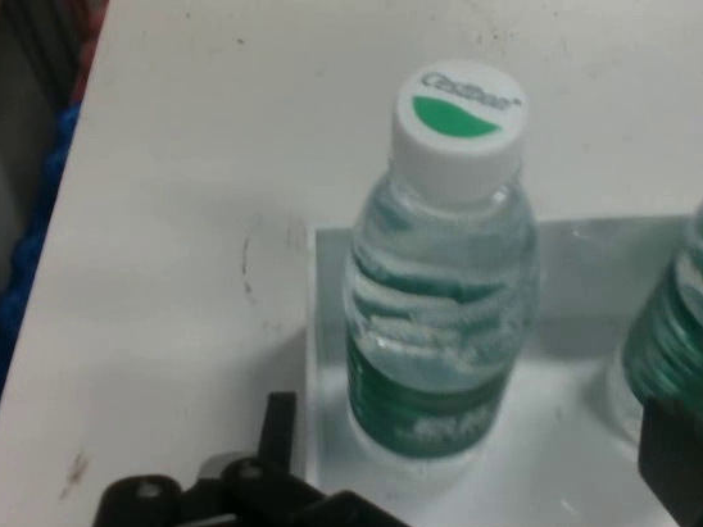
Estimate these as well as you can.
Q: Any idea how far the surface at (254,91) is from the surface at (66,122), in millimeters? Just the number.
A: 332
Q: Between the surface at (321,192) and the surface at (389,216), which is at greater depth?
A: surface at (321,192)
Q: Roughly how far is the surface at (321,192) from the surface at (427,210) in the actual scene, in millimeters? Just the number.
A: 212
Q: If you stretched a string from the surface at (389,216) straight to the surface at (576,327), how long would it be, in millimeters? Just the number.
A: 177
